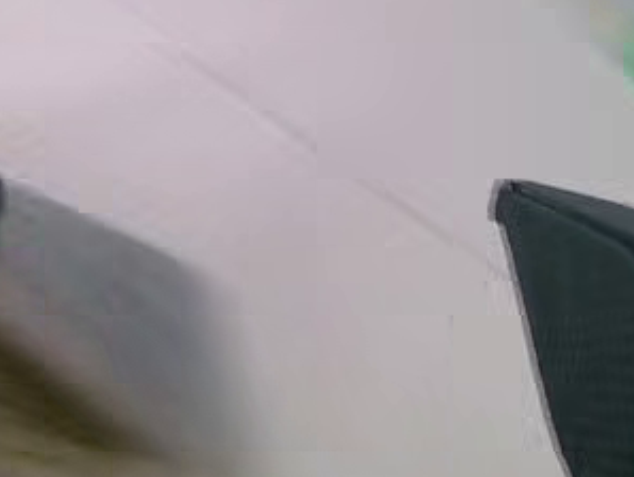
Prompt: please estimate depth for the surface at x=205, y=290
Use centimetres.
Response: The depth is 25.3 cm.

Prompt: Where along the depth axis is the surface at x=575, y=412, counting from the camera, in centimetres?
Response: It's about 9.0 cm away.

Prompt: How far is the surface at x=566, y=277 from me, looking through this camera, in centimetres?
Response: About 9.2 cm from the camera.

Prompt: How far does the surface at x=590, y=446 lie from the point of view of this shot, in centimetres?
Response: 8.7 cm.

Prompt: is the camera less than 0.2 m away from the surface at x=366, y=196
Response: No

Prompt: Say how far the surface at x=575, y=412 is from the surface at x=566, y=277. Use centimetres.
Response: Around 1.3 cm.

